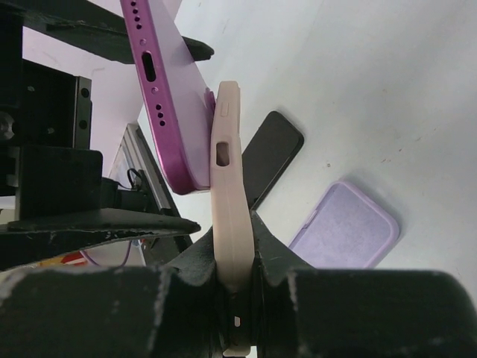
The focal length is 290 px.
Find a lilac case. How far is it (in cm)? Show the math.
Pixel: (348, 233)
Opposite edges: (312, 211), (380, 259)
Size in pixels = sqrt((380 - 312)^2 + (259 - 211)^2) = 83 px
Actual size: about 8.1 cm
Depth = focal length * actual size / size in pixels = 290 * 8.1 / 83 = 28.3 cm
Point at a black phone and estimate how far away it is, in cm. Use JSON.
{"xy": [277, 142], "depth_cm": 35.5}
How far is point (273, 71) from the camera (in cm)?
38.8
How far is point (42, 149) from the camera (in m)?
0.157
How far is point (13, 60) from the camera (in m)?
0.142
